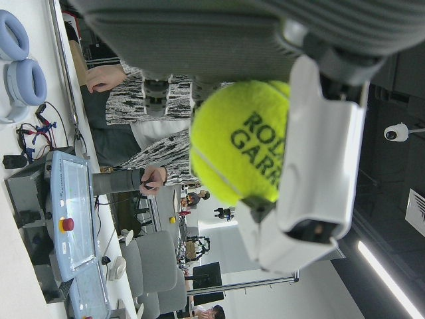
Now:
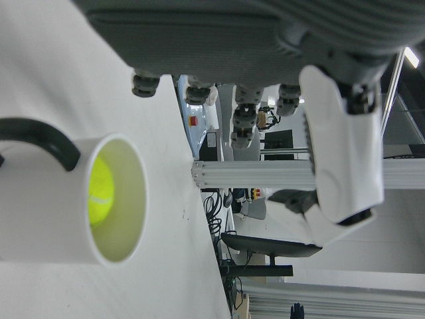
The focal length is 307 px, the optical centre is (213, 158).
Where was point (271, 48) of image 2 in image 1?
on the gripper
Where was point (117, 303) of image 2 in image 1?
out of view
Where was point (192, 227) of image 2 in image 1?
out of view
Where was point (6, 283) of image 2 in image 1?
out of view
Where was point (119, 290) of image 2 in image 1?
out of view
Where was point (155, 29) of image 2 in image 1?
on the gripper
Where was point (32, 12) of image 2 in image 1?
out of view
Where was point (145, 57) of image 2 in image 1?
on the gripper
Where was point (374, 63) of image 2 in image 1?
on the gripper
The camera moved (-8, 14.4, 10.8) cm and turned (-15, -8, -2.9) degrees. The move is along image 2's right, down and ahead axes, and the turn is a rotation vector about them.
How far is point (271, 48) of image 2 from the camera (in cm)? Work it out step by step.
In image 1: it moves with the camera, so can't triangulate
Depth by eye ≈ 9.0 cm
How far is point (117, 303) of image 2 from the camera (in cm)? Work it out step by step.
In image 1: out of view, so can't triangulate
Depth by eye ≈ 39.9 cm
